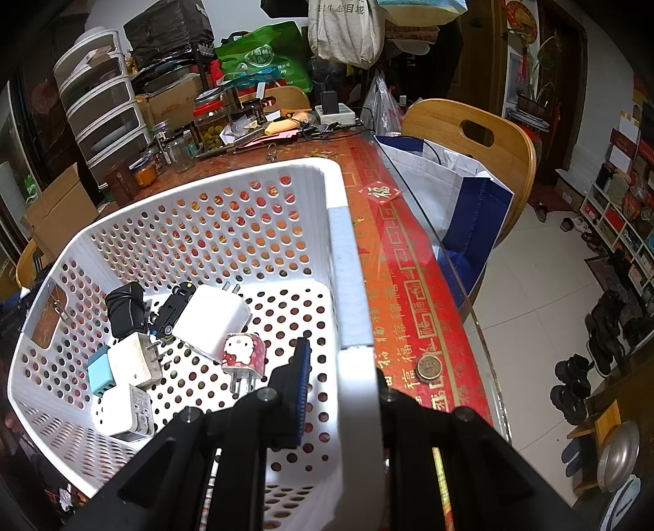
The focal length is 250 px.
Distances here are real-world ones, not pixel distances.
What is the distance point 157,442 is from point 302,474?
121 millimetres

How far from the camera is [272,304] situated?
227 millimetres

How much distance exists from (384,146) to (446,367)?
0.456 meters

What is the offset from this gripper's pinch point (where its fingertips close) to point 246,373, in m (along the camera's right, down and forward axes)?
(-0.058, 0.033, 0.043)

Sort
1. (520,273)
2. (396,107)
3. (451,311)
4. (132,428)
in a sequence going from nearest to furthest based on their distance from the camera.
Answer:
(132,428), (451,311), (396,107), (520,273)

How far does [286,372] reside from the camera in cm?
9.8

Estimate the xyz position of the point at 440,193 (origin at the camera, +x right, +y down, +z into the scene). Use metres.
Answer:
(0.230, -0.169, 0.434)

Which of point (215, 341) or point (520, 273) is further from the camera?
point (520, 273)

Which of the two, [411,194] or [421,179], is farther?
[421,179]

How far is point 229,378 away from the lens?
7.23 inches

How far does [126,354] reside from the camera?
174mm

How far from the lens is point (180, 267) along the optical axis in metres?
0.226

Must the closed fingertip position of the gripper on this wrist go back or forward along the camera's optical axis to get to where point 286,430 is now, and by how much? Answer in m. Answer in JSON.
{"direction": "back", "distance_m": 0.060}

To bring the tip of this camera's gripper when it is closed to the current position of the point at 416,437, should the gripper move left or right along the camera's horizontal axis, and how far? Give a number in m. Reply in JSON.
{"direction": "right", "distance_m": 0.025}

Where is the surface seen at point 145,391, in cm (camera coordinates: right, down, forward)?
(-16.3, 10.3, 17.0)

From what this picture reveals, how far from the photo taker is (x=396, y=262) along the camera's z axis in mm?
257

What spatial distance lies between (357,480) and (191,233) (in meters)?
0.217

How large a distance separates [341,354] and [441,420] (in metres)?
0.043

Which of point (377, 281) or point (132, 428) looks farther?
point (377, 281)

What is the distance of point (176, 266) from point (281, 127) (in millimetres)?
489

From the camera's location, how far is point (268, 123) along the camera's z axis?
1.820 feet

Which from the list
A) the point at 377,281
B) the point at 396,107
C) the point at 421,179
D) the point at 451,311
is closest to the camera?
the point at 451,311

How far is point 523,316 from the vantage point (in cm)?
98.3

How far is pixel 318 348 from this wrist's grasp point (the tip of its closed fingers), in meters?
0.069

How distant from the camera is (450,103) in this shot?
44.3 cm

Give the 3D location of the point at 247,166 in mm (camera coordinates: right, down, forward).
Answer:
(-165, -245, 485)

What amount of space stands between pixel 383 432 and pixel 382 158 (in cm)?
47.3
